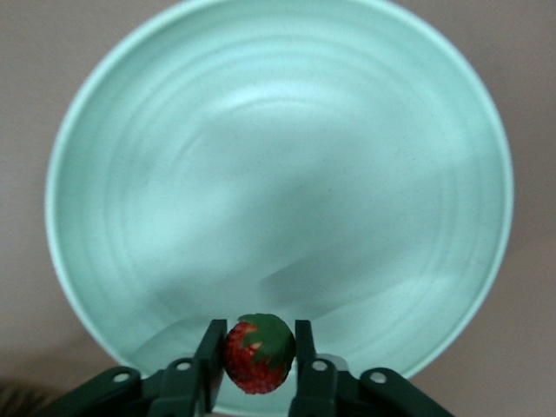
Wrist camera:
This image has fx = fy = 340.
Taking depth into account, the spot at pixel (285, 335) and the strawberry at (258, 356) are 0.6 in apart.
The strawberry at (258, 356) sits 5.2 in from the camera.
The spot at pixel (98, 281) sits 5.8 in from the camera.
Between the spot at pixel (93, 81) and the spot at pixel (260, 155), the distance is 2.8 in.
